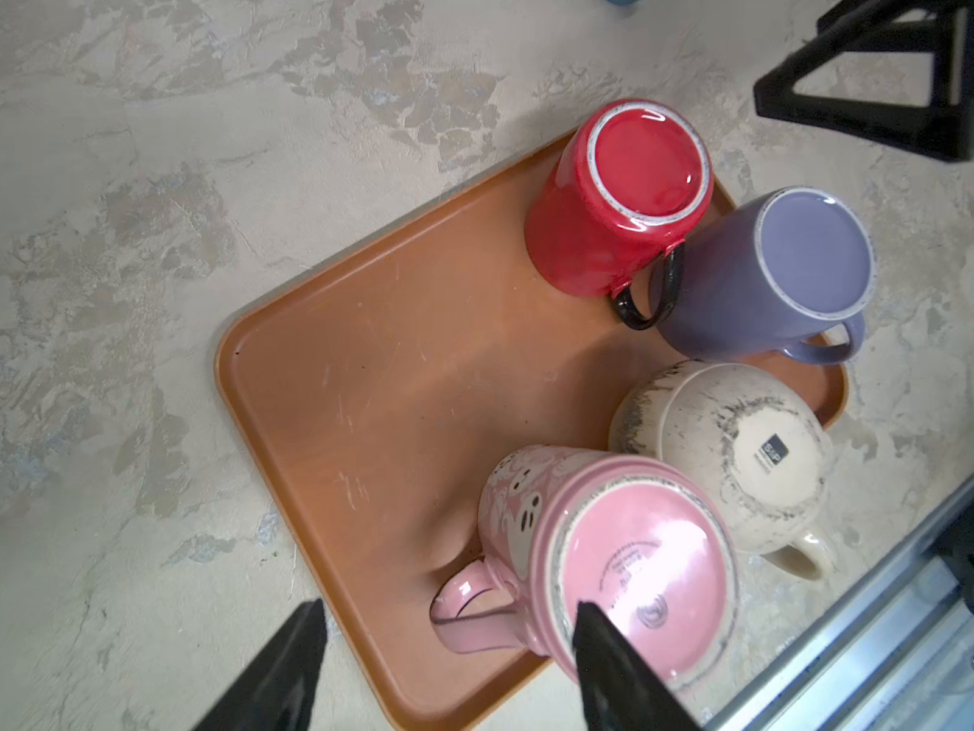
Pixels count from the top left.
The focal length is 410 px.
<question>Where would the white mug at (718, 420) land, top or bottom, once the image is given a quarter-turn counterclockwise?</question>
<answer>top</answer>
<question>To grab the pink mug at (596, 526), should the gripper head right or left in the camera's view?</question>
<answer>right</answer>
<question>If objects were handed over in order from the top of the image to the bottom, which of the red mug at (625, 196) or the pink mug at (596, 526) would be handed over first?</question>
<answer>the red mug</answer>
